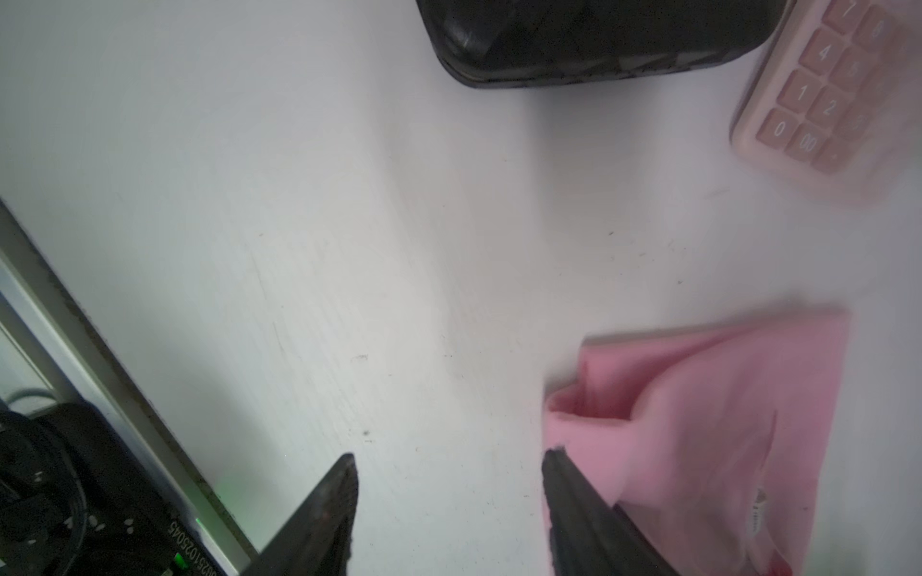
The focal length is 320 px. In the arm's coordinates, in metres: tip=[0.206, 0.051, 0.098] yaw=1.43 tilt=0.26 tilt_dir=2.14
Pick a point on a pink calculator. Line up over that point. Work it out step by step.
Pink calculator: at (827, 123)
Going straight down, the gripper lands at: (424, 330)
Offset right in the picture ≈ 0.219 m
Offset up in the picture ≈ 0.103 m
Picture right, in the arm's axes = (cos(yaw), sin(yaw)) = (cos(1.43), sin(1.43)) = (0.140, 0.990)
Picture up, in the arm's axes = (-sin(yaw), cos(yaw)) = (-0.990, 0.140)
Move = offset right * picture right + offset up * picture up = 0.219 * (0.140, 0.990) + 0.103 * (-0.990, 0.140) = (-0.071, 0.231) m
Goal = tip + move = (0.206, 0.051) + (-0.071, 0.231) = (0.135, 0.282) m
Distance to move = sqrt((-0.071)^2 + 0.231^2) = 0.242 m
Lined up before moving (within 0.02 m)? 0.242 >= 0.02, so no
